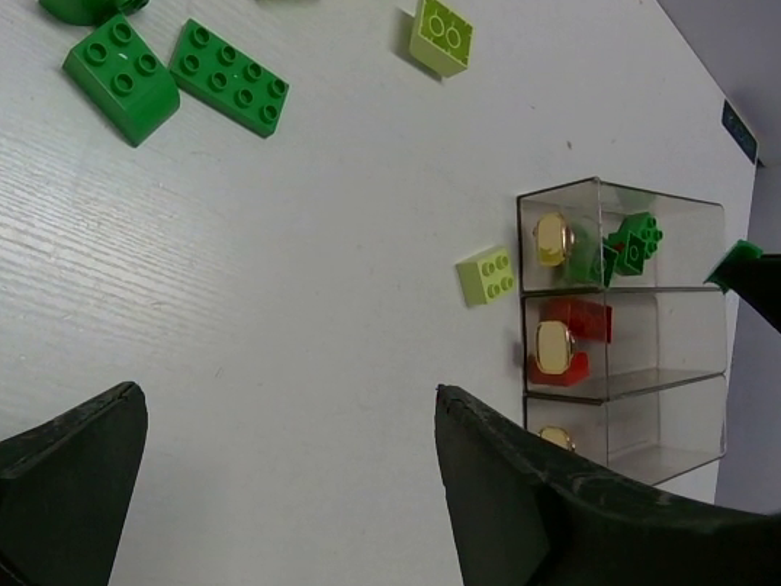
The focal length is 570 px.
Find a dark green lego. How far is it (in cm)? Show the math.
Location: (211, 70)
Edge pixels: (177, 47), (279, 115)
Size in pixels = sqrt((279 - 177)^2 + (115 - 47)^2) = 123 px
Actual size ≈ 6.2 cm
Depth = focal length * actual size / size in pixels = 570 * 6.2 / 123 = 28.7 cm
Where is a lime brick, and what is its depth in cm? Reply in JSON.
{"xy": [443, 36], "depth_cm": 37.3}
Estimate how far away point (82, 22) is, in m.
0.262
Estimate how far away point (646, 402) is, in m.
0.564
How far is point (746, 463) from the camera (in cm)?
68.0
